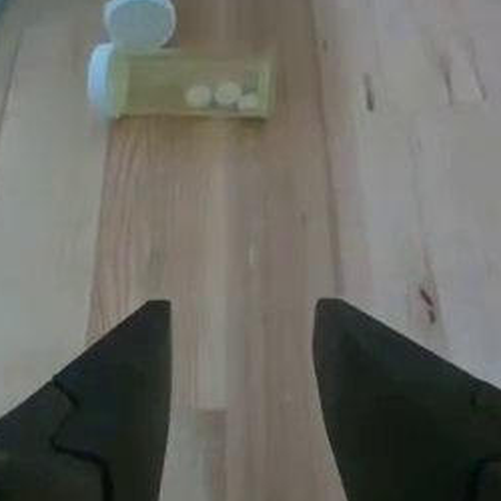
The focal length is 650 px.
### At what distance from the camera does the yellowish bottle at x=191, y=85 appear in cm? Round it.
24

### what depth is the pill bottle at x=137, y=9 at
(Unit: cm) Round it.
24

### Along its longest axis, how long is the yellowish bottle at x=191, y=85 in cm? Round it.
6

